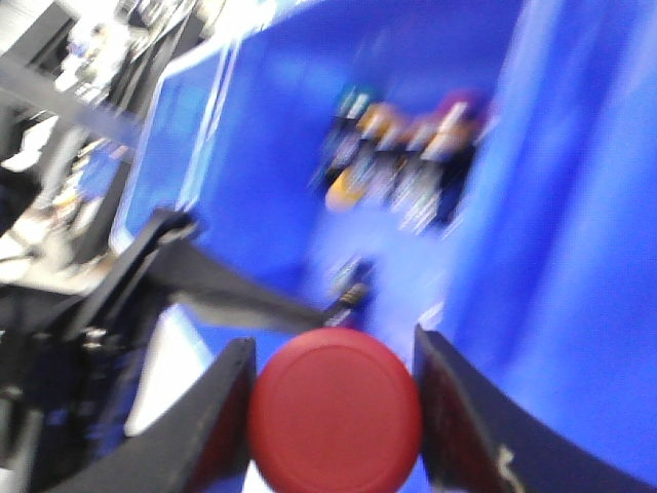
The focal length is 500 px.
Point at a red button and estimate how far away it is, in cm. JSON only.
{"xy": [336, 415], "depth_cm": 10.1}
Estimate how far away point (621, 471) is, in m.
0.064
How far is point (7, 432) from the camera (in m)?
0.166
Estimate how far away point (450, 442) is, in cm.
8.8
